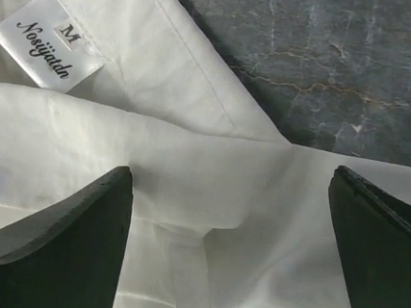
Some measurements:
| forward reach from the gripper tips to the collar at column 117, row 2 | 2 inches |
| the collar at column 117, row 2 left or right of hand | Left |
